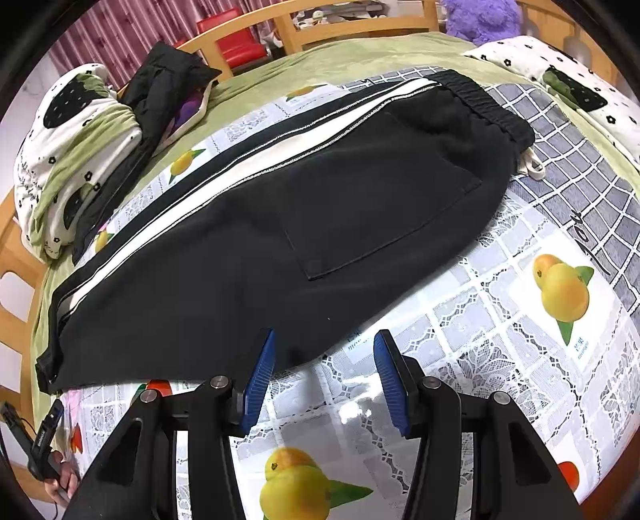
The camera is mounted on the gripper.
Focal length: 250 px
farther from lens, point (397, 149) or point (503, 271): point (397, 149)
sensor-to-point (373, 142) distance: 235 millimetres
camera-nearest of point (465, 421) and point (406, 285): point (465, 421)
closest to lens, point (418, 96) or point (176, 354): point (176, 354)
